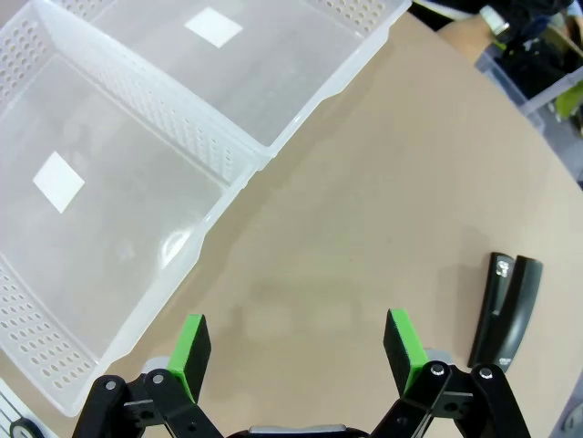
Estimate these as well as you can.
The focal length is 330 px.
**Question:** Between point x=234, y=248 and point x=483, y=233, which is at greater depth?
a: point x=234, y=248 b: point x=483, y=233
**Answer:** b

**Question:** Range to point x=506, y=68?
a: 708 millimeters b: 2703 millimeters c: 1383 millimeters d: 5284 millimeters
**Answer:** c

**Question:** I want to know how far the stapler near x=506, y=311 is from the camera.
a: 40 millimeters b: 73 millimeters c: 251 millimeters d: 136 millimeters
**Answer:** c

**Question:** How far apart are the stapler near x=506, y=311 and point x=250, y=333 in real space, point to point?
a: 228 millimeters b: 475 millimeters
**Answer:** a

**Question:** Need depth of point x=577, y=188 from the camera.
a: 507 millimeters b: 341 millimeters
**Answer:** b

**Question:** Checking: how far is point x=483, y=233 from point x=214, y=328?
a: 57 millimeters b: 271 millimeters c: 26 millimeters d: 124 millimeters
**Answer:** b

**Question:** What's the straight distance from point x=299, y=368 over to point x=577, y=188?
a: 104 millimeters b: 905 millimeters c: 440 millimeters d: 214 millimeters
**Answer:** c

**Question:** How far from the camera would you say point x=214, y=328 is?
a: 512 millimeters b: 248 millimeters
**Answer:** b

